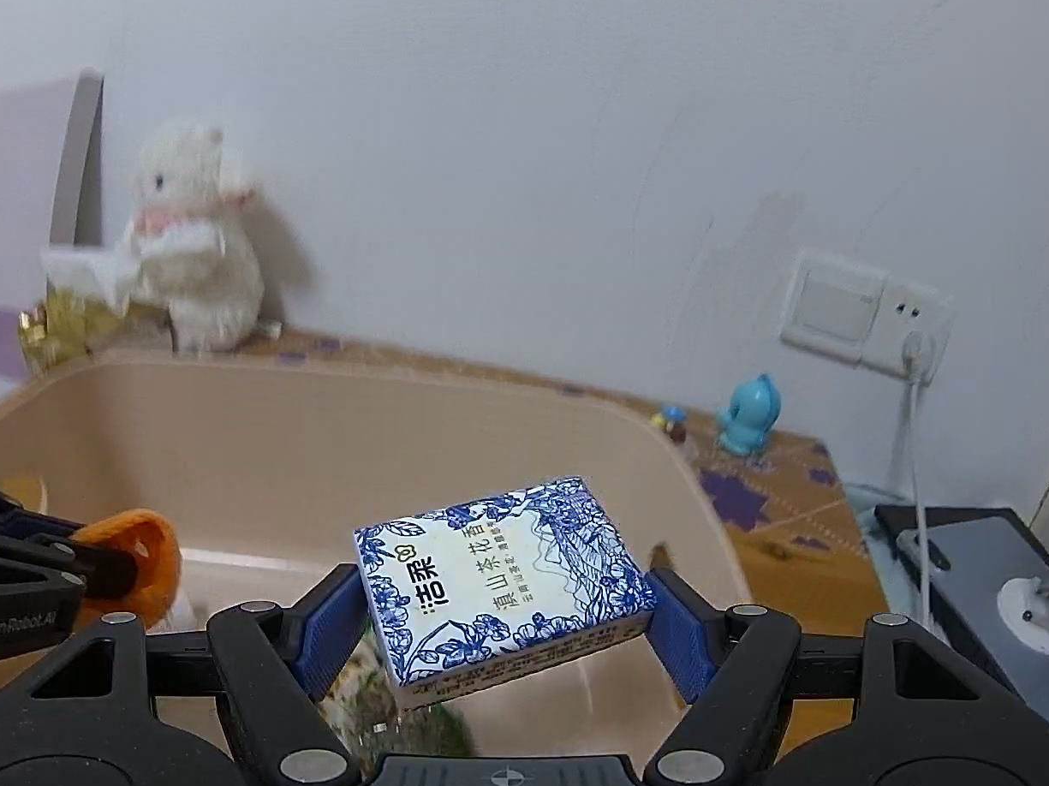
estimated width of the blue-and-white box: 5.6cm
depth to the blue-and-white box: 12.8cm
